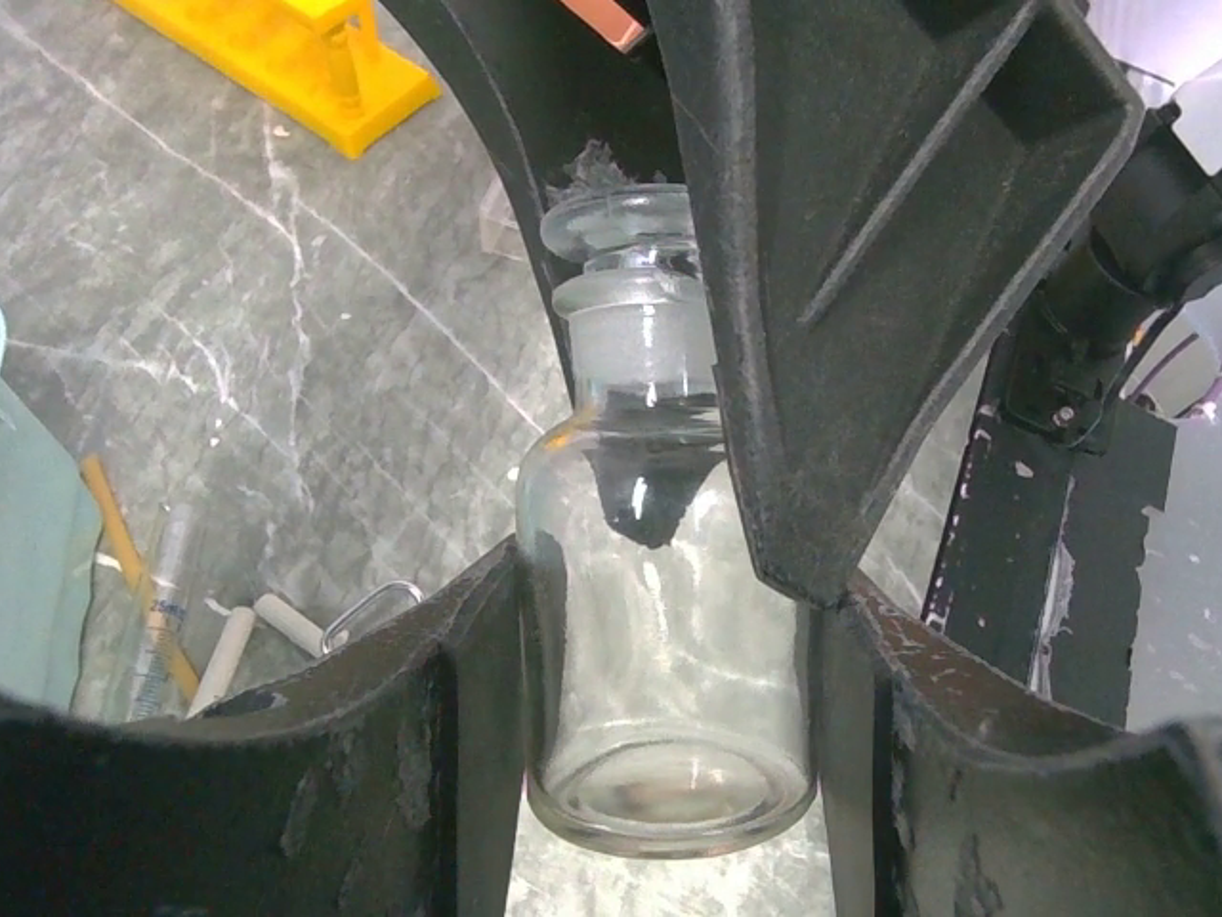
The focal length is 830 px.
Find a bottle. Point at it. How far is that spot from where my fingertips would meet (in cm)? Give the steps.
Where the fingertips would meet: pixel (682, 560), depth: about 14.9 cm
Bottle: pixel (665, 644), depth: about 11.0 cm
Ahead = object depth - fingertip depth = 11.0 - 14.9 = -3.9 cm
Right of the fingertips: about -0.1 cm
Down from the fingertips: about 0.7 cm
Distance = sqrt(ahead^2 + right^2 + down^2) = sqrt((-3.9)^2 + (-0.1)^2 + 0.7^2) = 4.0 cm
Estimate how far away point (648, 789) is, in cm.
11.0
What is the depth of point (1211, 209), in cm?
39.1
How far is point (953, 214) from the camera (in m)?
0.113
